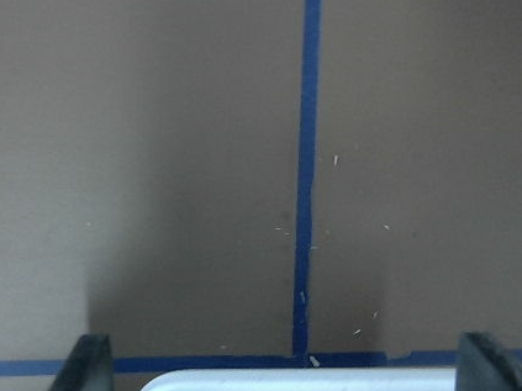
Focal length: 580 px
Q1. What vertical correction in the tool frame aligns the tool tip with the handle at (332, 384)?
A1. 3.7 centimeters down

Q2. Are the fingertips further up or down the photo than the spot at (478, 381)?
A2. up

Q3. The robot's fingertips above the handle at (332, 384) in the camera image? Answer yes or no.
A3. yes

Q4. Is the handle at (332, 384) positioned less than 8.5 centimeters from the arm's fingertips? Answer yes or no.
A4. yes

